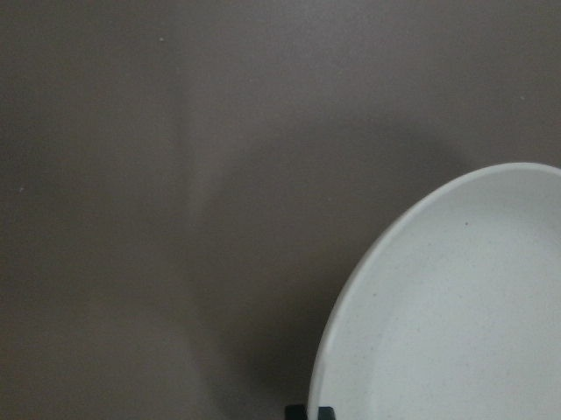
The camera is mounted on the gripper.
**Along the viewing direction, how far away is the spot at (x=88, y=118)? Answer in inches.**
8.0 inches

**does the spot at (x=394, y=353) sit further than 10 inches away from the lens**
No

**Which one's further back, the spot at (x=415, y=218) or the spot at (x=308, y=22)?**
The spot at (x=308, y=22)

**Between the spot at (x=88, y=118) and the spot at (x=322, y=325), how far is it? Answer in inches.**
6.5 inches

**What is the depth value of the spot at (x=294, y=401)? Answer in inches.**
8.9 inches

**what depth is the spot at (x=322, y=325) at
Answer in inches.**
9.1 inches

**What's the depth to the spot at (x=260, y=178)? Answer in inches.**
8.8 inches

